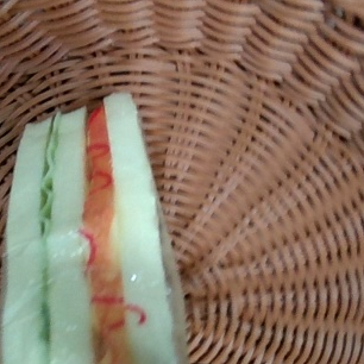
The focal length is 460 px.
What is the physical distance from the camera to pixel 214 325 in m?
0.213

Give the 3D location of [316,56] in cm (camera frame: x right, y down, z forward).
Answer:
(4.8, -4.6, 17.5)

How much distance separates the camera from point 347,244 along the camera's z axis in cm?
20.8

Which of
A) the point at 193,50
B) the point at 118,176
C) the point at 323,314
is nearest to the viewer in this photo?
the point at 118,176

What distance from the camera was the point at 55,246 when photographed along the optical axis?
0.447ft

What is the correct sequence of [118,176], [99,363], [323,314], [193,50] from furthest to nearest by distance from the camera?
[323,314]
[193,50]
[118,176]
[99,363]

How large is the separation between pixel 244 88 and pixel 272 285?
3.43 inches

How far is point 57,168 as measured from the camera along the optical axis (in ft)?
0.513

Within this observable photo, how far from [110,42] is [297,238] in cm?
11.5

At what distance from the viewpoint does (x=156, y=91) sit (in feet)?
0.631

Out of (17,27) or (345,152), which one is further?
(345,152)

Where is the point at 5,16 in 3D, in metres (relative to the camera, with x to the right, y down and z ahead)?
(-0.063, -0.060, 0.159)

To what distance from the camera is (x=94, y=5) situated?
0.545ft

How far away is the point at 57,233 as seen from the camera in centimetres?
13.9

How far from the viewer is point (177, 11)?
171 millimetres

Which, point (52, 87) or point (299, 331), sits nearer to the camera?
point (52, 87)

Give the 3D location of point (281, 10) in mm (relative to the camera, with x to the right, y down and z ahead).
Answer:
(33, -58, 163)

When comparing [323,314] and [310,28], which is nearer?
[310,28]

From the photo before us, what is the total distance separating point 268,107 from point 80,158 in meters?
0.084

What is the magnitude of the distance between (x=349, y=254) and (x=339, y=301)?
0.071 feet

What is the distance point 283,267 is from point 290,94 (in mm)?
75

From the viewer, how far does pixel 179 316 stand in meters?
0.140

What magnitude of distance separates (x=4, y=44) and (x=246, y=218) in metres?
0.122
